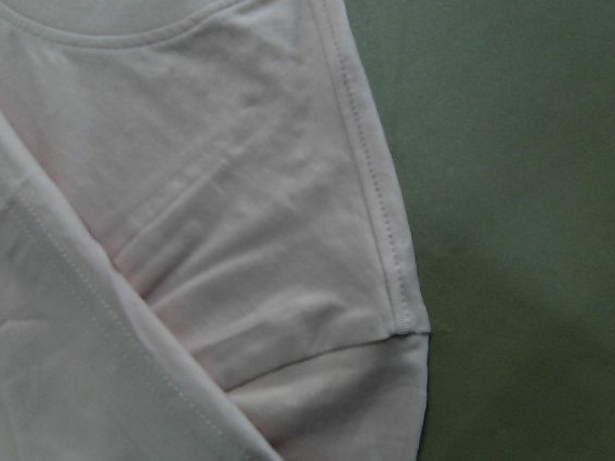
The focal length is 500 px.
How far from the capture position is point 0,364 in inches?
6.53

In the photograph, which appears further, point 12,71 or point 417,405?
point 12,71

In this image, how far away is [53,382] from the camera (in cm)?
16.3

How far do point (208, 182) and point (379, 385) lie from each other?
0.084 m

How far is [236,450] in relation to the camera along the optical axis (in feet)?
0.495

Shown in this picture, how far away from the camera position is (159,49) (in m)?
0.171

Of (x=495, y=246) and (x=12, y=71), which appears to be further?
(x=12, y=71)

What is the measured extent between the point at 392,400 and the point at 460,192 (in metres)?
0.066

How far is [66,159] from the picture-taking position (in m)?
0.172

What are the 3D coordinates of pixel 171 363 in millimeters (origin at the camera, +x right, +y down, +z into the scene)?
(-43, 42, 158)

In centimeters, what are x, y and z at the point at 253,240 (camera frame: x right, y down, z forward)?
(-1.7, 0.3, 16.0)

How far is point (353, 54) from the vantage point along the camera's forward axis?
0.163 metres

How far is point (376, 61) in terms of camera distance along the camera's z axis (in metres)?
0.162

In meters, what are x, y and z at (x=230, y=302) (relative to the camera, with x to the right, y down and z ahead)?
(-0.024, 0.023, 0.159)

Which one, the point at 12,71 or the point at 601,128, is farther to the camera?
the point at 12,71

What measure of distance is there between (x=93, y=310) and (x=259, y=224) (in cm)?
6.1

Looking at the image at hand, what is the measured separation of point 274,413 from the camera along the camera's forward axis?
0.505 ft

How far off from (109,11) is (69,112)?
0.127 feet

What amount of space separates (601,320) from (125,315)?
0.145 meters

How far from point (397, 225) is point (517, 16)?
0.076 metres

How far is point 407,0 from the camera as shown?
162 mm
